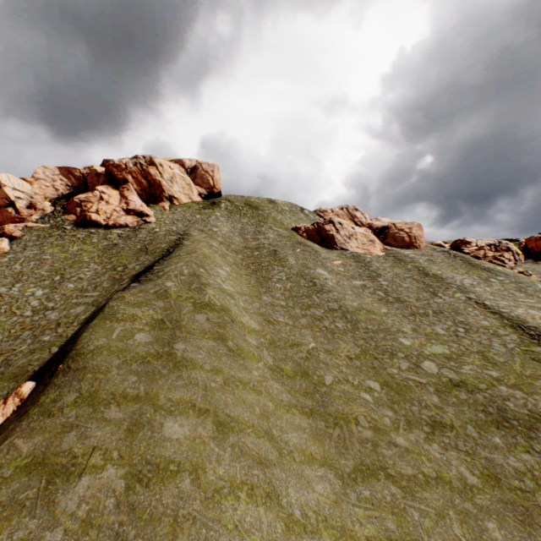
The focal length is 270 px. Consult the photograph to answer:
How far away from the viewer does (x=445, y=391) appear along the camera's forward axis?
20109 mm

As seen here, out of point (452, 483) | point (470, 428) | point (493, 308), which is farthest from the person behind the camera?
point (493, 308)

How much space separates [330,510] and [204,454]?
20.0ft

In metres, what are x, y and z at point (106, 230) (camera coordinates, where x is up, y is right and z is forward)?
(6.88, -28.02, 46.34)

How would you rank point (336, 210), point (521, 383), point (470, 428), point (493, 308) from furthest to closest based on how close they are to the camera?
point (336, 210) → point (493, 308) → point (521, 383) → point (470, 428)

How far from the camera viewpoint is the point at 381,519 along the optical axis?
12.4 meters

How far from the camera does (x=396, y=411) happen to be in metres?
18.5

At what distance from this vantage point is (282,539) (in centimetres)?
1008

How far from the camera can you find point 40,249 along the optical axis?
3878cm

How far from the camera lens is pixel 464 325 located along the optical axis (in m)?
27.5

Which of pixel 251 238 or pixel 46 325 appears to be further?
pixel 251 238

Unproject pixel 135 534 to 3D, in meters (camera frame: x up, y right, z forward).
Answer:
(-9.03, -4.61, 9.25)

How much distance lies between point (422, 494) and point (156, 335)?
18.0 metres

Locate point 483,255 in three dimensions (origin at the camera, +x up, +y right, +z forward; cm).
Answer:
(249, 3576, 4550)

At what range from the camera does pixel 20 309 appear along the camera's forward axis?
93.1 feet

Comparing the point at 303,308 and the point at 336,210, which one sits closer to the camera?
the point at 303,308

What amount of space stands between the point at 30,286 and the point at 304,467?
118ft

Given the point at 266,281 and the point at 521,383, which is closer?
the point at 521,383

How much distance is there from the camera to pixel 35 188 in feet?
170

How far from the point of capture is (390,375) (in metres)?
21.4

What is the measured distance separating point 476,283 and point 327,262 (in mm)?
19652

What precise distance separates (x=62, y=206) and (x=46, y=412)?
163 feet

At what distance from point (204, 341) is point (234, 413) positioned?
6197mm
